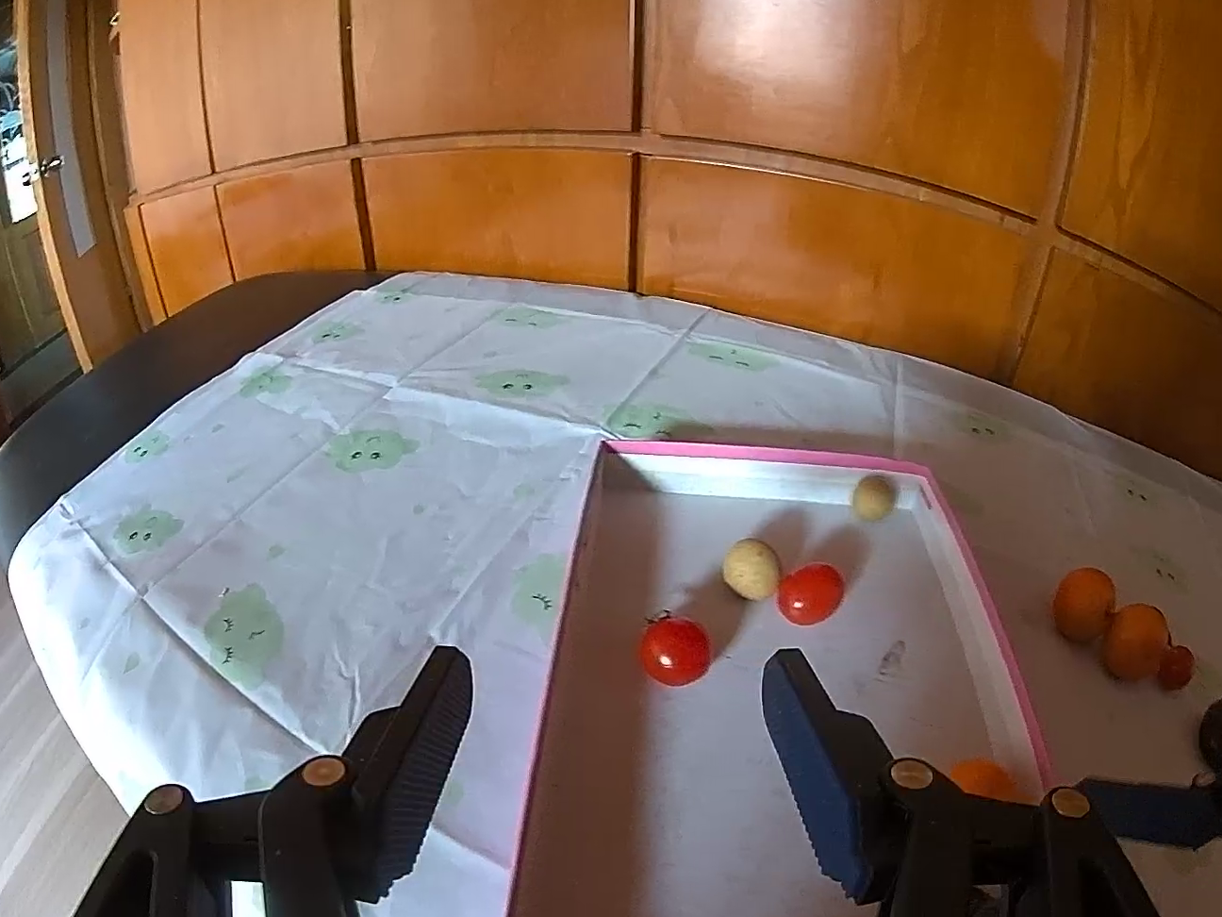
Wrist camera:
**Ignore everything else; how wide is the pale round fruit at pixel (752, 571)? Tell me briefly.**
About 1.0 inches, judging by the image.

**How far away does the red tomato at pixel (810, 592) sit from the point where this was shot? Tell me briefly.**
I'd say 9.2 inches.

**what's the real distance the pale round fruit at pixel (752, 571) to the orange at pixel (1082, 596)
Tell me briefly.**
About 7.2 inches.

